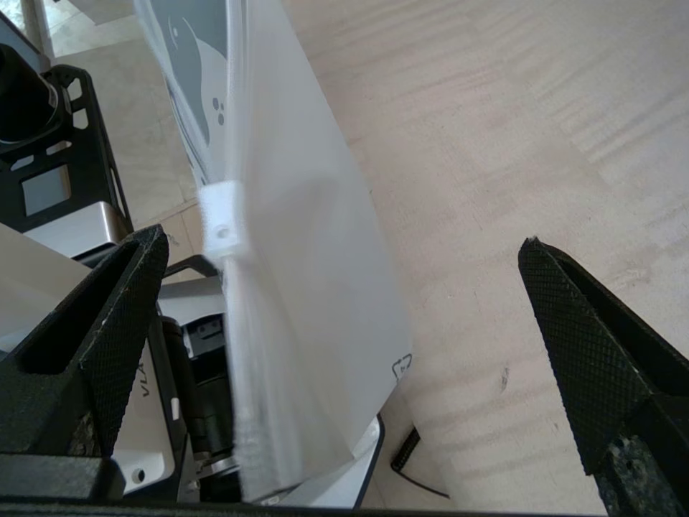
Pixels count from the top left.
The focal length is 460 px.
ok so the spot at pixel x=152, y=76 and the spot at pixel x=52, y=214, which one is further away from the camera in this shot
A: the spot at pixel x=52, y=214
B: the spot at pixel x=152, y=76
B
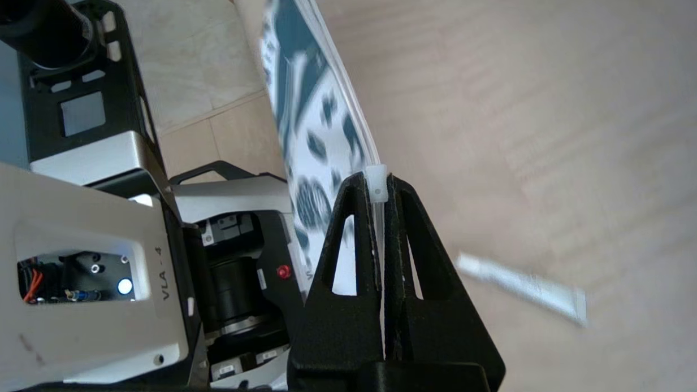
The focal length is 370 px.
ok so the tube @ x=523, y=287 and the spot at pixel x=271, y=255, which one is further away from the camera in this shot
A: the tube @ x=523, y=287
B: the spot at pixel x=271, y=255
B
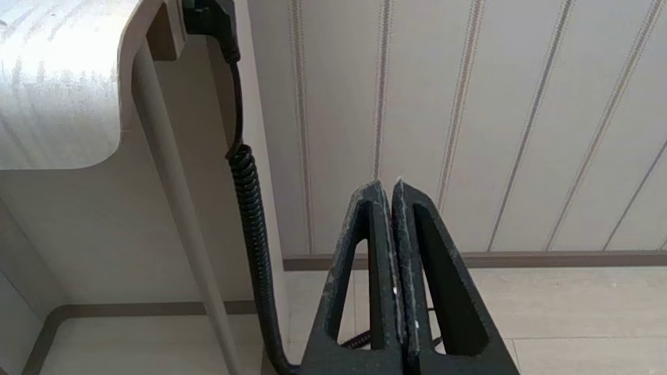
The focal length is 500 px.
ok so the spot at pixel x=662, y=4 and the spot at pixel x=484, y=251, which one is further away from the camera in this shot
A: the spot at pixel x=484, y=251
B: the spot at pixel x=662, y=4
A
